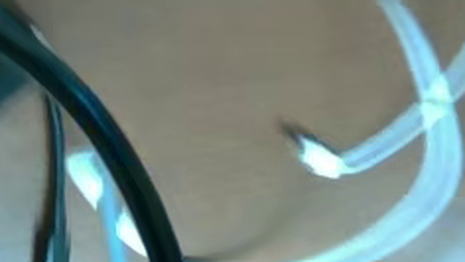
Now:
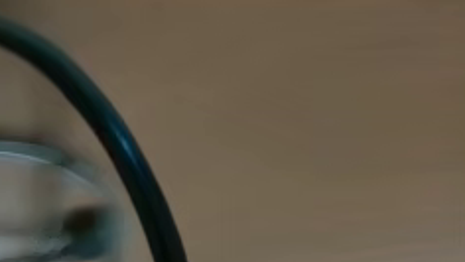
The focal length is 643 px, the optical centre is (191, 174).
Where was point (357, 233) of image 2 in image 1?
[185, 172]
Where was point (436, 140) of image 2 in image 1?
[286, 35]
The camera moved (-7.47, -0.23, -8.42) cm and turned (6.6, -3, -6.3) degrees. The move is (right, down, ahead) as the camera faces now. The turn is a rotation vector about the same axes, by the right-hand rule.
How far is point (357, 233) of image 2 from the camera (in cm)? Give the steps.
Same point in image 1: (185, 172)
Lens distortion: small
Corrected for the turn = (185, 172) rotated by (-6.6, 3, 6.3) degrees = (215, 247)
Shift in x = 215 - 357 = -142 px
Pixels from centre = 215 - 191 = 24 px
Depth = (focal length * move right - pixels from centre * move ahead) / shift = (643 * (-7.47) - 24 * (-8.42)) / (-142) = (-4803.21 - (-202.08)) / (-142) = -4601.13 / (-142) = 32.4 cm
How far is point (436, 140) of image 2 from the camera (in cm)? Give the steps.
Same point in image 1: (286, 35)
Lens distortion: small
Corrected for the turn = (286, 35) rotated by (-6.6, 3, 6.3) degrees = (329, 123)
Shift in x = 329 - 436 = -107 px
Pixels from centre = 329 - 191 = 138 px
Depth = (focal length * move right - pixels from centre * move ahead) / shift = (643 * (-7.47) - 138 * (-8.42)) / (-107) = (-4803.21 - (-1161.96)) / (-107) = -3641.25 / (-107) = 34.0 cm
